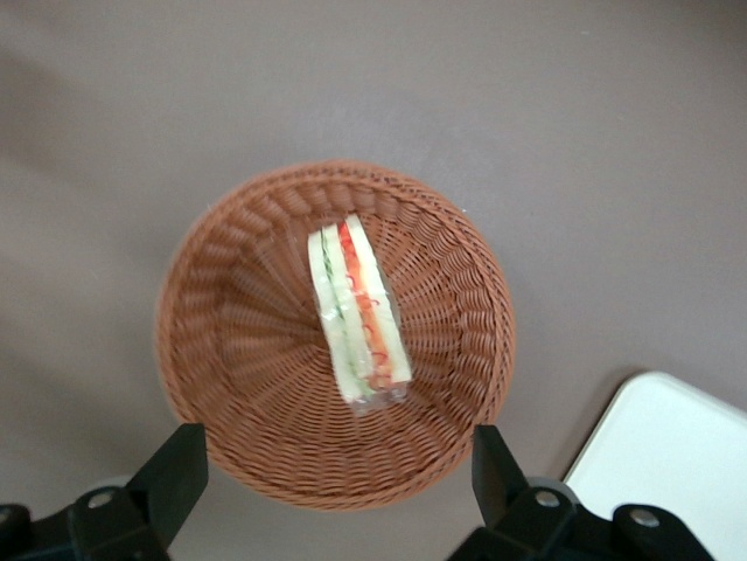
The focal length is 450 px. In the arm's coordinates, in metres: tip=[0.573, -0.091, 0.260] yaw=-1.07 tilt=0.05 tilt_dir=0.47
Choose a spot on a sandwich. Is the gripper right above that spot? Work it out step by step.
Sandwich: pixel (356, 311)
Where the gripper would land: (357, 341)
Gap right in the image ≈ -0.001 m
Gap up in the image ≈ 0.017 m
Image right, in the arm's axes = (cos(yaw), sin(yaw)) = (cos(-1.07), sin(-1.07)) = (0.480, -0.877)
Image up, in the arm's axes = (-sin(yaw), cos(yaw)) = (0.877, 0.480)
Move = gap right * image right + gap up * image up = -0.001 * (0.480, -0.877) + 0.017 * (0.877, 0.480) = (0.014, 0.009) m
Goal = tip + move = (0.573, -0.091) + (0.014, 0.009) = (0.587, -0.082) m
Distance to move = sqrt(0.014^2 + 0.009^2) = 0.017 m
Lined up (within 0.02 m)? 0.017 < 0.02, so yes
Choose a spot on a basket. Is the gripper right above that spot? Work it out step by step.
Basket: pixel (234, 351)
Where the gripper would land: (357, 341)
Gap right in the image ≈ -0.116 m
Gap up in the image ≈ -0.032 m
Image right, in the arm's axes = (cos(yaw), sin(yaw)) = (cos(-1.07), sin(-1.07)) = (0.480, -0.877)
Image up, in the arm's axes = (-sin(yaw), cos(yaw)) = (0.877, 0.480)
Move = gap right * image right + gap up * image up = -0.116 * (0.480, -0.877) + (-0.032) * (0.877, 0.480) = (-0.084, 0.086) m
Goal = tip + move = (0.573, -0.091) + (-0.084, 0.086) = (0.489, -0.005) m
Distance to move = sqrt((-0.084)^2 + 0.086^2) = 0.120 m
Lined up (within 0.02 m)? 0.120 >= 0.02, so no
